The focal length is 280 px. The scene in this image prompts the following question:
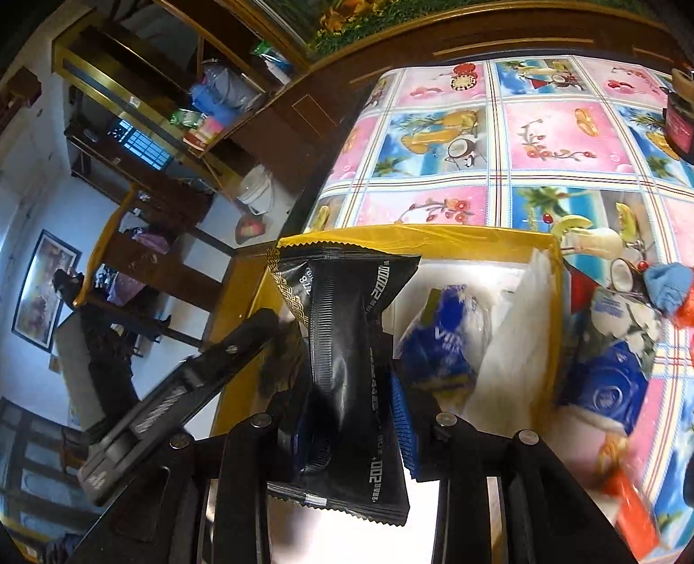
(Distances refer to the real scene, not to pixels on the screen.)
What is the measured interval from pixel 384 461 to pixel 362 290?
0.068 metres

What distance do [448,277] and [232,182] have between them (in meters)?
2.055

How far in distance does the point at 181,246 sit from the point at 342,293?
13.395 feet

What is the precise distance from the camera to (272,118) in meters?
1.154

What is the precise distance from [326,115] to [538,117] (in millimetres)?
1242

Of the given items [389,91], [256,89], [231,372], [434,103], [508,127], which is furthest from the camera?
[256,89]

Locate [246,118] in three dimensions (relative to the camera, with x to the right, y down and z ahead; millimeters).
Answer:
(-515, -852, 1189)

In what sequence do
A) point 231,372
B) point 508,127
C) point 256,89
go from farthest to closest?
point 256,89 > point 508,127 > point 231,372

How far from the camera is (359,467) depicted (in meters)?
0.082

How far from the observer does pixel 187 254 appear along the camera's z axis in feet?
10.082

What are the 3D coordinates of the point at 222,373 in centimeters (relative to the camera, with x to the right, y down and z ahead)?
(-7.7, 5.5, 15.2)

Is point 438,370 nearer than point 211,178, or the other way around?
point 438,370

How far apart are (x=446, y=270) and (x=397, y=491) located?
0.160 m

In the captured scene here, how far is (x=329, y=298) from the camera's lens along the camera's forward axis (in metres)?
0.112

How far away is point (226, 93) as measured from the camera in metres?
1.113

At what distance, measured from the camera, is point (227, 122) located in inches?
51.17

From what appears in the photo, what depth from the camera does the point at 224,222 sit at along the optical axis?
262.5 centimetres

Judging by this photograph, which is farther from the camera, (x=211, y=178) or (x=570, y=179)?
(x=211, y=178)

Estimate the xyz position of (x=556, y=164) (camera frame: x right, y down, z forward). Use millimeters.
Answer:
(186, -109, 180)

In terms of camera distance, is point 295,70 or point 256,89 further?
point 256,89

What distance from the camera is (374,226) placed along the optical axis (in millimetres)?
230

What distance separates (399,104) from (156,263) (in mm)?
886

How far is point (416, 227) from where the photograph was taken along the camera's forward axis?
0.208 metres
